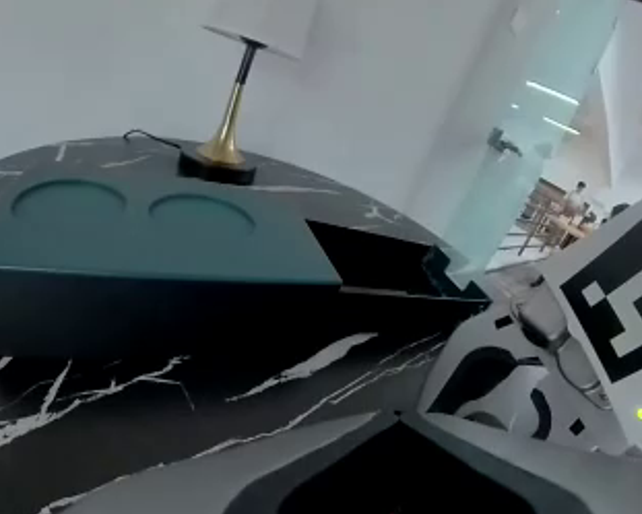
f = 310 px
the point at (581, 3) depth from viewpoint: 0.836 m
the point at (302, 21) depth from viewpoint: 0.426 m
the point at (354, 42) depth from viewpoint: 0.653 m
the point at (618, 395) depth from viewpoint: 0.078 m
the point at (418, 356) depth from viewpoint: 0.281 m
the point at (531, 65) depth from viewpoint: 0.943 m
